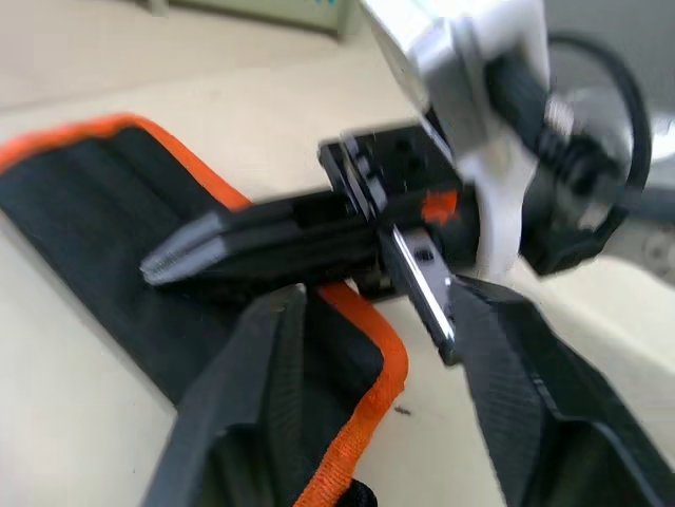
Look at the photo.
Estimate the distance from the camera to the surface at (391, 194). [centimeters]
About 13.2 cm
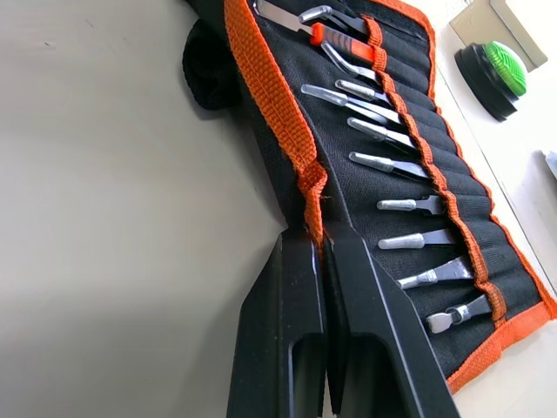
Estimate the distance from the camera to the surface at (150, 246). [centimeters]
About 8.3 cm
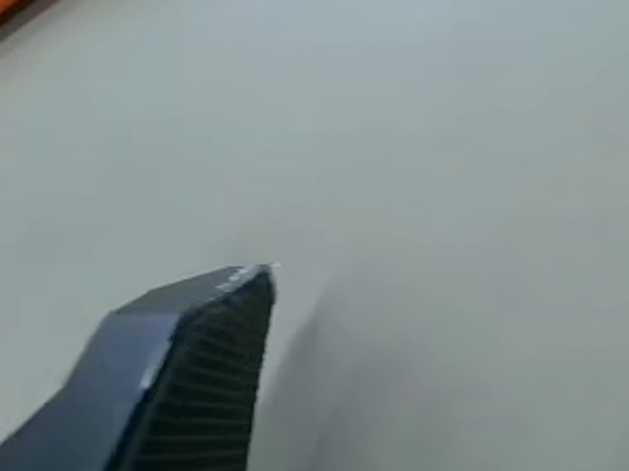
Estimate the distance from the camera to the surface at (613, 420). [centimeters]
About 9.4 cm
